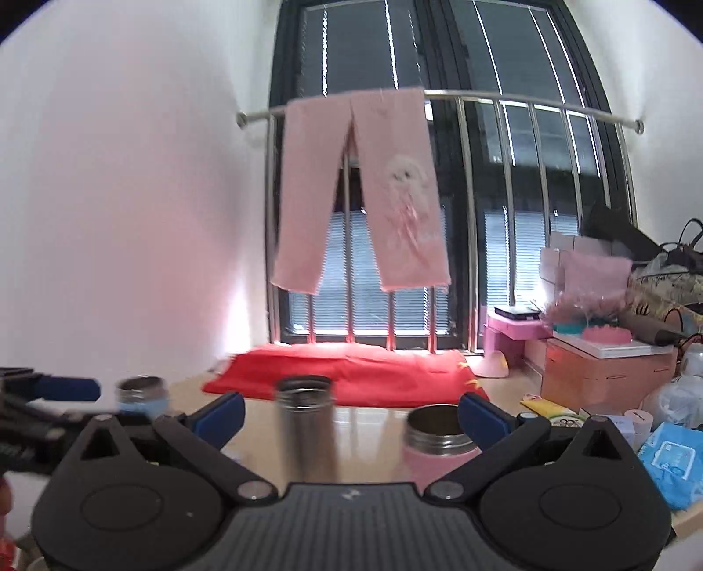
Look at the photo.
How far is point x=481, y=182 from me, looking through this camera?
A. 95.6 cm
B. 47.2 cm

A

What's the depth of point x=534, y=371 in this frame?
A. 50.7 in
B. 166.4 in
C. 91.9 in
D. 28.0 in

D

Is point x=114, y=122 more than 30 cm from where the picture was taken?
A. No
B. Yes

B

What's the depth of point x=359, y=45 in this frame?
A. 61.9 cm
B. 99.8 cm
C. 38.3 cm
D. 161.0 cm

B

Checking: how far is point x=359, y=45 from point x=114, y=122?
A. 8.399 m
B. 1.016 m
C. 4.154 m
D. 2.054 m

B

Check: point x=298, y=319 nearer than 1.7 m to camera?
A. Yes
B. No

A

